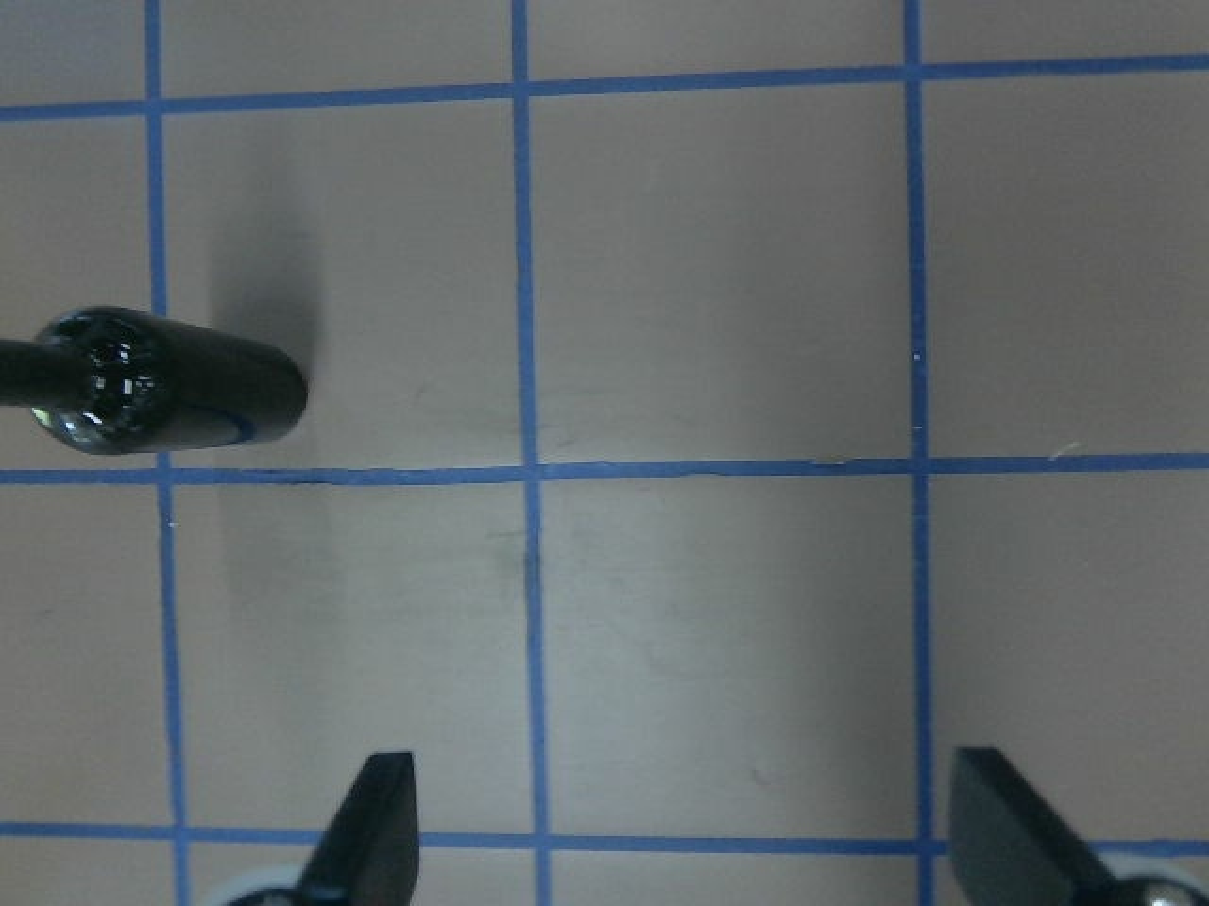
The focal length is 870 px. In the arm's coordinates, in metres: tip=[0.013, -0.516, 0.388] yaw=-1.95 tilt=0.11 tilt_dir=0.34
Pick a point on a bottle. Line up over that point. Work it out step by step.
Bottle: pixel (116, 378)
Where the gripper would land: (677, 535)
Offset right in the picture ≈ -0.255 m
Offset up in the picture ≈ 0.090 m
Picture right, in the arm's axes = (cos(yaw), sin(yaw)) = (cos(-1.95), sin(-1.95)) = (-0.370, -0.929)
Picture up, in the arm's axes = (-sin(yaw), cos(yaw)) = (0.929, -0.370)
Move = offset right * picture right + offset up * picture up = -0.255 * (-0.370, -0.929) + 0.090 * (0.929, -0.370) = (0.178, 0.204) m
New position = tip + move = (0.013, -0.516) + (0.178, 0.204) = (0.191, -0.312) m
Length of the move = sqrt(0.178^2 + 0.204^2) = 0.271 m
Lined up already (within 0.02 m)? 0.271 >= 0.02, so no
